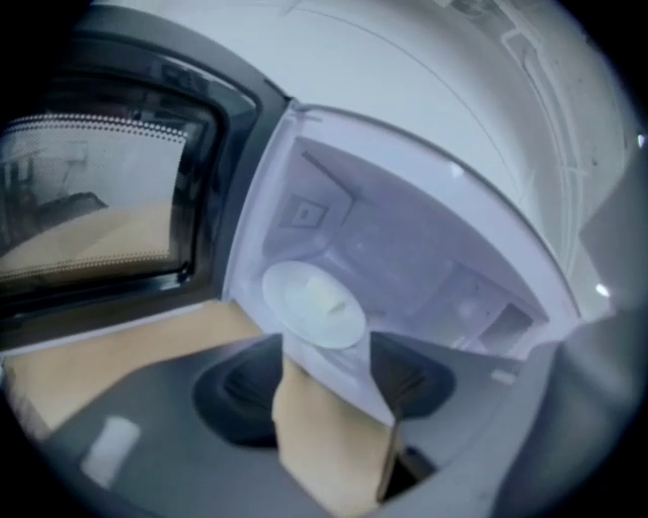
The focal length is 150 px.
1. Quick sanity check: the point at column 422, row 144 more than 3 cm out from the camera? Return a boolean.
true
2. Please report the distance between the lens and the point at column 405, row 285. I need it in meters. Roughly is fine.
0.34 m
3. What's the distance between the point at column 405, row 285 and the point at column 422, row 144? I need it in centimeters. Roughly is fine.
33 cm
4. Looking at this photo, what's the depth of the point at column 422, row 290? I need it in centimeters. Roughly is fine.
32 cm
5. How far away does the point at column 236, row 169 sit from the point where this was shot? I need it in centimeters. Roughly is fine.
11 cm
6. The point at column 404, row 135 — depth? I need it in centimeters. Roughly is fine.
8 cm
